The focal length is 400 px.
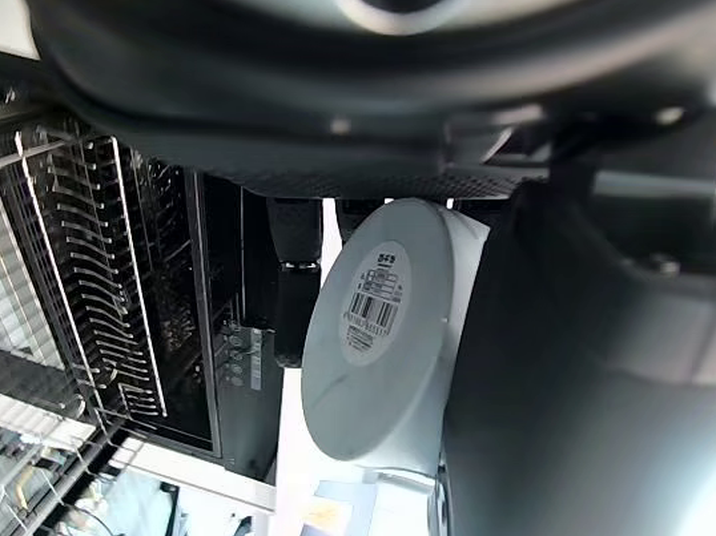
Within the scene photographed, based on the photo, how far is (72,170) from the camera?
41.5 centimetres

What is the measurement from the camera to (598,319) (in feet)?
0.133

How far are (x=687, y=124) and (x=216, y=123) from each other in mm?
58

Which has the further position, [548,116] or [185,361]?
[185,361]

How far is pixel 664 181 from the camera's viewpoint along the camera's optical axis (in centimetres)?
4.2

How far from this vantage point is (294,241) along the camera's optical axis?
147 millimetres

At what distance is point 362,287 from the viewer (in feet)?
0.309

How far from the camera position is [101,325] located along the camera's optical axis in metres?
0.553

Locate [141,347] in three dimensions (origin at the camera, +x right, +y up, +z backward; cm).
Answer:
(-30.5, -11.3, -56.9)

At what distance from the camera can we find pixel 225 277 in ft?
1.488

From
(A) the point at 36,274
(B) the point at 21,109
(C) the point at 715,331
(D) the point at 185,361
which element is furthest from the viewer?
(D) the point at 185,361

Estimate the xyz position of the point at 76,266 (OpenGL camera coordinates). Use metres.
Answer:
(-0.343, 0.001, -0.496)

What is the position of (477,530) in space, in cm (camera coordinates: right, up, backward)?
(1.7, -3.8, -5.6)

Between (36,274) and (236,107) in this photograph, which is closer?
(236,107)

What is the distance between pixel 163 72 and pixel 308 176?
1.07 inches

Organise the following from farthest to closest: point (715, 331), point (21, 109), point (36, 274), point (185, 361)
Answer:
point (185, 361) > point (36, 274) > point (21, 109) > point (715, 331)

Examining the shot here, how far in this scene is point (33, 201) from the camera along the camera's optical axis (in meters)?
0.412

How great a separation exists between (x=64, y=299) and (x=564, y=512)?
61.1 centimetres

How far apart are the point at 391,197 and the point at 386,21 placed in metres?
0.049

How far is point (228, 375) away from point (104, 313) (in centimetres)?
18.6

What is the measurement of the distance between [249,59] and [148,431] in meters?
0.788

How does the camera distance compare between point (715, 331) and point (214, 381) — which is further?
point (214, 381)

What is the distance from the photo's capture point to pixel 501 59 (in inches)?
1.76
